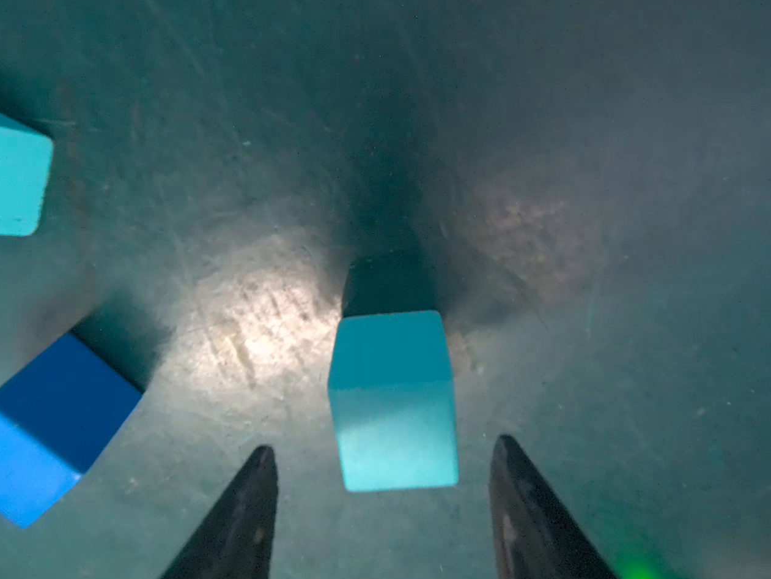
<question>Answer true or false: the blue cube at (36,433) is to the left of the teal cube at (392,401).</question>
<answer>True.</answer>
<question>From the camera's view, which of the two is not the rightmost: the blue cube at (36,433) or the teal cube at (392,401)?</question>
<answer>The blue cube.</answer>
